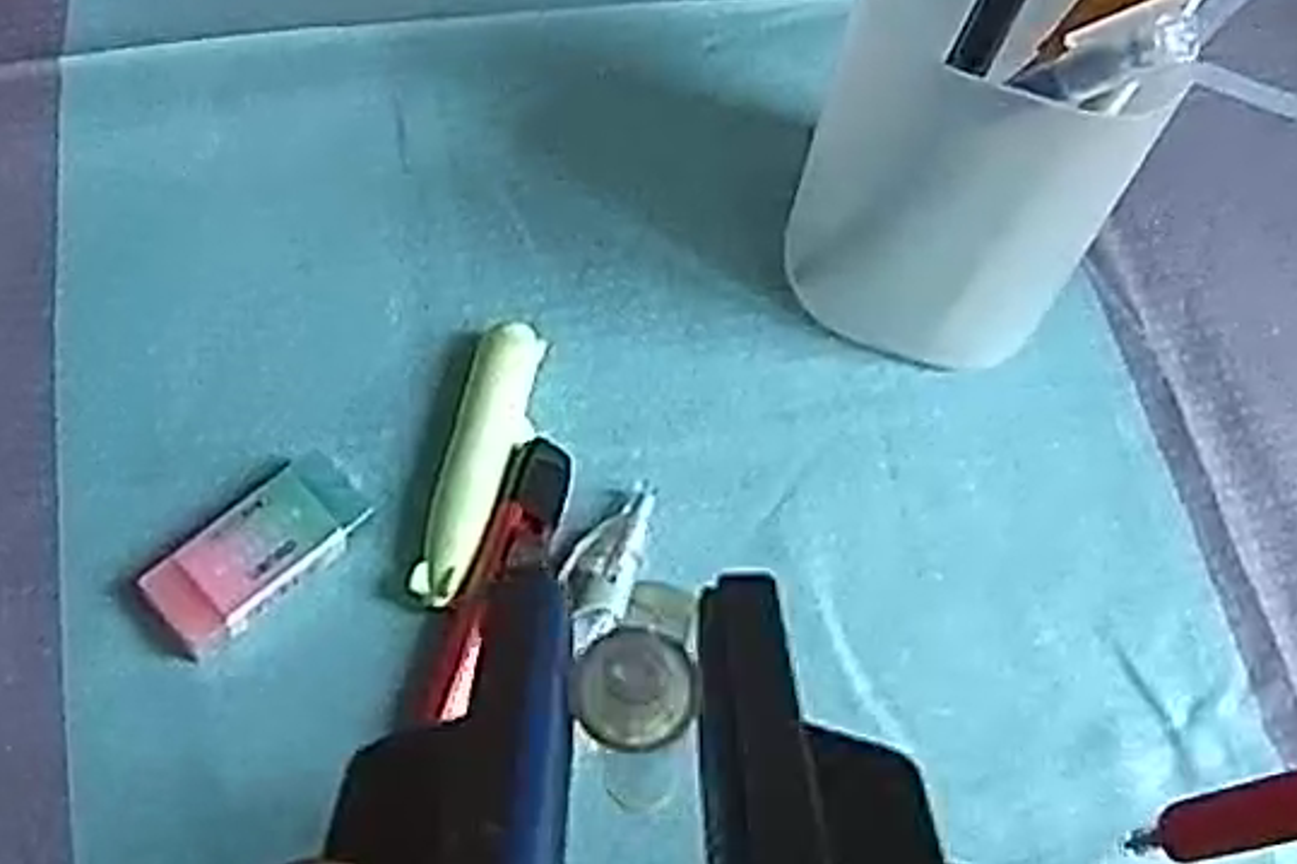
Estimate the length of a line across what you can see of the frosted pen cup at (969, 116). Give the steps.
Physical size ~ 6.5 cm
Edge pixels: (834, 77), (1139, 165)
Size in pixels = sqrt((1139 - 834)**2 + (165 - 77)**2) = 317 px
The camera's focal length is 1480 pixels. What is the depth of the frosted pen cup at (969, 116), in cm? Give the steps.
Distance from the camera = focal length * physical size / size in pixels = 1480 * 6.5 / 317 = 30.3 cm
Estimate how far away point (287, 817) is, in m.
0.264
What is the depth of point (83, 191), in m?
0.342
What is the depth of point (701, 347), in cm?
34.1
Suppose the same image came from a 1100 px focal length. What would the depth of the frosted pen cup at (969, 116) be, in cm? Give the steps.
Distance from the camera = focal length * physical size / size in pixels = 1100 * 6.5 / 317 = 22.6 cm
